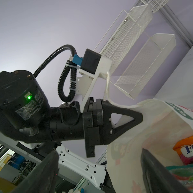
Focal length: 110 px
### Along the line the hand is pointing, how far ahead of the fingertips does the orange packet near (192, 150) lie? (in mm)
Approximately 129 mm.

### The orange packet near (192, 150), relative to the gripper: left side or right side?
Right.

